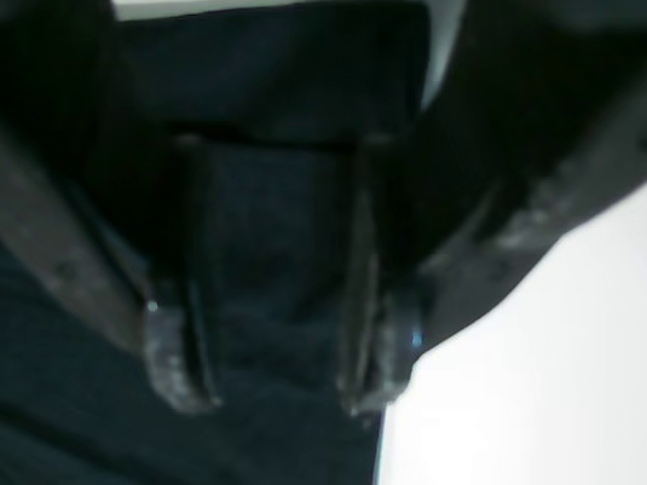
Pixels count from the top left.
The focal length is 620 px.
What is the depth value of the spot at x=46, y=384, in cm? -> 26.0 cm
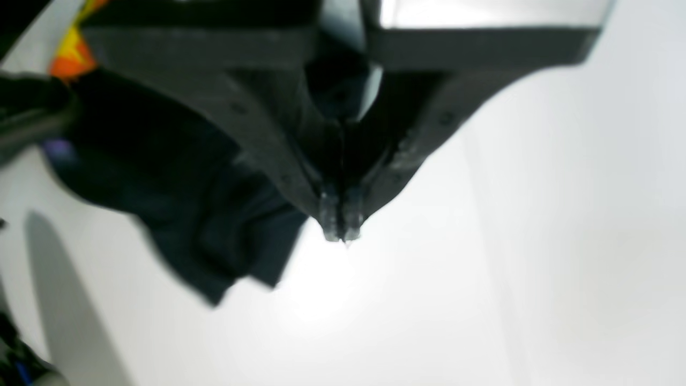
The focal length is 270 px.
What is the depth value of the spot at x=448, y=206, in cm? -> 21.0 cm
